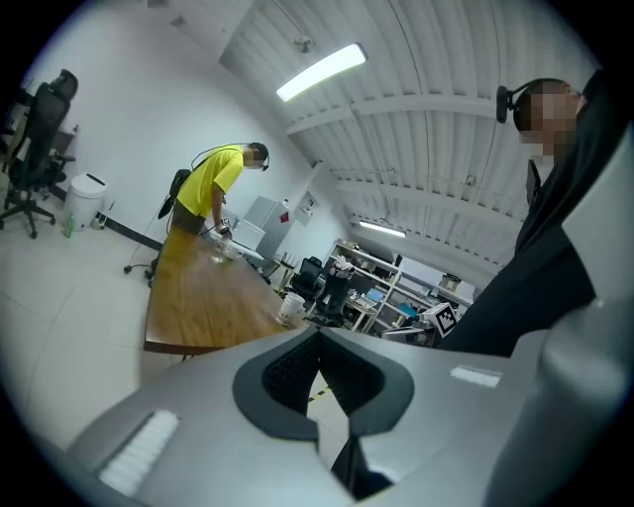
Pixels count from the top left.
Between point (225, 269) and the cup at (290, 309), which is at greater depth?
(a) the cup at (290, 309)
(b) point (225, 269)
(b) point (225, 269)
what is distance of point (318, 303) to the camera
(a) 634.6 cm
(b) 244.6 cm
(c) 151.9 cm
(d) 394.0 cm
(b) 244.6 cm
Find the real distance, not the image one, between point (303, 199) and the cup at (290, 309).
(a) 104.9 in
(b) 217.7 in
(a) 104.9 in
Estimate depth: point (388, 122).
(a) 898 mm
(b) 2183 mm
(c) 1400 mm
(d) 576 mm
(c) 1400 mm
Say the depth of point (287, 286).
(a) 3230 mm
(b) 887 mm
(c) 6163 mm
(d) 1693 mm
(a) 3230 mm
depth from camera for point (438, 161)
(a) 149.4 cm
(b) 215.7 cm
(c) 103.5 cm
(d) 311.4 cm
(a) 149.4 cm
